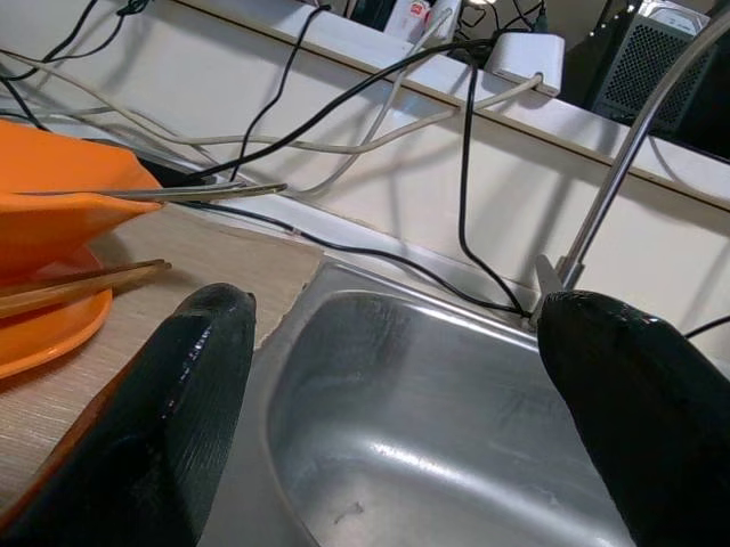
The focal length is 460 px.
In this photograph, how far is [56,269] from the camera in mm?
195

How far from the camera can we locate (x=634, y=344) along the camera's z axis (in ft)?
0.239

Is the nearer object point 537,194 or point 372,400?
point 372,400

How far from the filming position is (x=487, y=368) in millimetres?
467

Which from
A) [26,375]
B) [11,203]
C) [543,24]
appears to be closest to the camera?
[11,203]

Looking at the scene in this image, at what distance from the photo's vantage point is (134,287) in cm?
23.9

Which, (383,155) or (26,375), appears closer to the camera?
(26,375)

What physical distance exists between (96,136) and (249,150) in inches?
6.95

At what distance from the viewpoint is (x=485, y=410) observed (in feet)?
1.554

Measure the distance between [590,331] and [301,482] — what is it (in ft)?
1.282

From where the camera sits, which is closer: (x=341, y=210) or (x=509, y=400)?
(x=509, y=400)

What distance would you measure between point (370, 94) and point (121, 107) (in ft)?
0.897

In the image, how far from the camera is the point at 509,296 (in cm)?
51.9

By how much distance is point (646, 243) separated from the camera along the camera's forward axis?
0.533m

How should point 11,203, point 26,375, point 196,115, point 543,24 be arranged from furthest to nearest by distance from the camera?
point 196,115, point 543,24, point 26,375, point 11,203

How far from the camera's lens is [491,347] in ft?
1.522

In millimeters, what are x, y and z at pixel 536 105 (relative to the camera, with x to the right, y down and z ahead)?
(176, -170, 477)

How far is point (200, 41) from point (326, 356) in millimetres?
377

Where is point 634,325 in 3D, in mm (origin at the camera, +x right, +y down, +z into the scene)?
(44, 9, 76)

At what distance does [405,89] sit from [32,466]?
46.9 centimetres

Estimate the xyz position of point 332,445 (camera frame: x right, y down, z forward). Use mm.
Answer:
(-34, 172, 450)

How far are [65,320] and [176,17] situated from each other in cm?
46.1

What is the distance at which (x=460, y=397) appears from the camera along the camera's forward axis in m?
0.471
